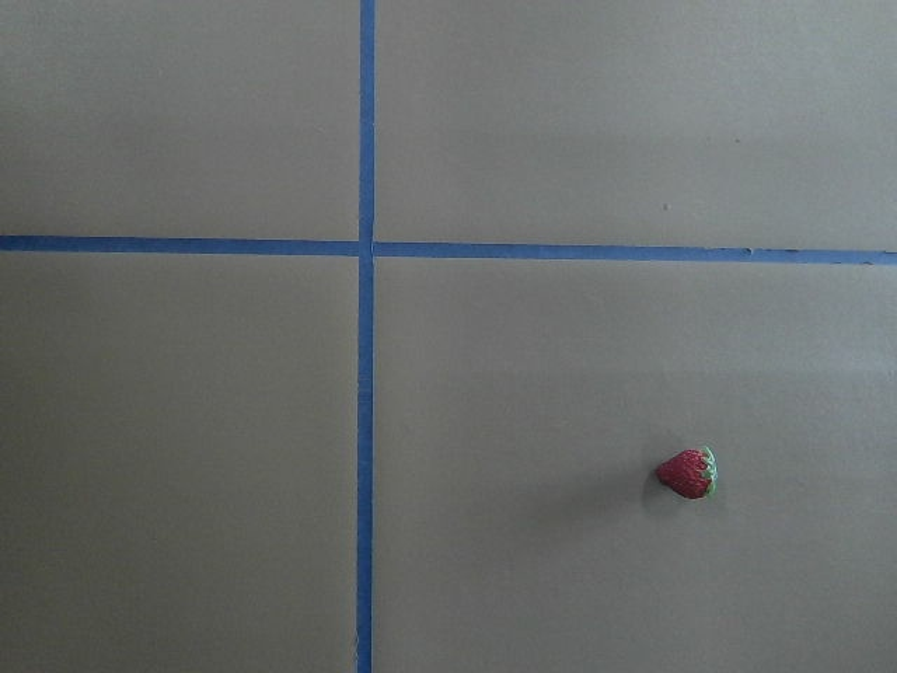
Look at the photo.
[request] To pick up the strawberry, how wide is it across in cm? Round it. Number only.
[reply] 4
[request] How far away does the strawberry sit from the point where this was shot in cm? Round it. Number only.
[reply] 42
